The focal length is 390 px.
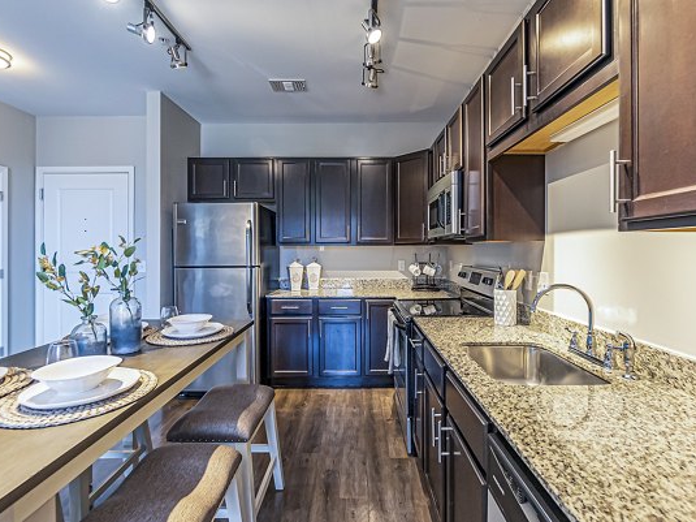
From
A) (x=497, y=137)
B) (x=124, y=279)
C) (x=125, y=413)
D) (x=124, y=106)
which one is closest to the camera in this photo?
(x=125, y=413)

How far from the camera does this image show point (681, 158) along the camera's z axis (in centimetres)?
81

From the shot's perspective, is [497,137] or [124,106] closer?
[497,137]

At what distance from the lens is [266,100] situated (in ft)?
11.8

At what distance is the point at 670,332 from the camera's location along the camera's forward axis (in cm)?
124

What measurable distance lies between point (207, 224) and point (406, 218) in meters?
1.92

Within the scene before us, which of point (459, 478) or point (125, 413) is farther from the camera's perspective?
point (459, 478)

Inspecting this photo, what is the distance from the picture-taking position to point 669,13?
829mm

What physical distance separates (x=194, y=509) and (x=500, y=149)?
6.23 ft

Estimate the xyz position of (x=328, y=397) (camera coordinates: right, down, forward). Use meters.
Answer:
(-0.18, 1.23, 3.53)

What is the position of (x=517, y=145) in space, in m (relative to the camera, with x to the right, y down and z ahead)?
(0.78, -0.53, 1.80)

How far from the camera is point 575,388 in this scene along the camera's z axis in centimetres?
122

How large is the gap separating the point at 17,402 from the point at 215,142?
3715 millimetres

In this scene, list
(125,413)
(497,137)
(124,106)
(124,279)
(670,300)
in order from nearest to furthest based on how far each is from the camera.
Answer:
(125,413)
(670,300)
(124,279)
(497,137)
(124,106)

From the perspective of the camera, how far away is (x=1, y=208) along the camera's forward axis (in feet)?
12.1

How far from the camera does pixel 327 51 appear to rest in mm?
2676

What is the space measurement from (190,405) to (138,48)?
110 inches

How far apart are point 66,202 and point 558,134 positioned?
4421 mm

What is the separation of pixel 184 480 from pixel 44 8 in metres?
2.67

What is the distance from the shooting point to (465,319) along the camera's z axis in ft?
7.64

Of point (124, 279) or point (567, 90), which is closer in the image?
point (567, 90)

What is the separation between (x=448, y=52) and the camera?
2.70m

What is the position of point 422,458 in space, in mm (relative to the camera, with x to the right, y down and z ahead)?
(405, 1079, 2136)
